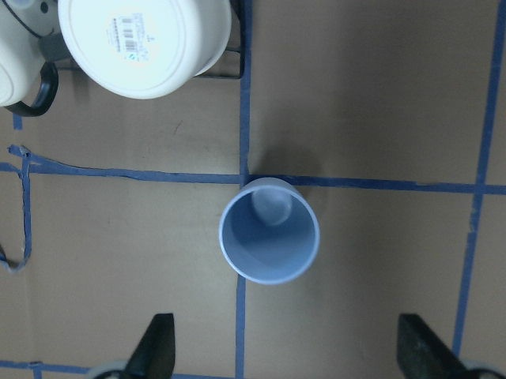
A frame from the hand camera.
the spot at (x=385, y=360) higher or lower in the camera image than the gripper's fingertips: lower
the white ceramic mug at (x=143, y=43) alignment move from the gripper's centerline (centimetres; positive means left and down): [7.7, -13.6]
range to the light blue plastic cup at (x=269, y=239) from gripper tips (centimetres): 20.9
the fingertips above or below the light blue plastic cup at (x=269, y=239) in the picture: below
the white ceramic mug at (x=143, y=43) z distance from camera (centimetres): 21.1
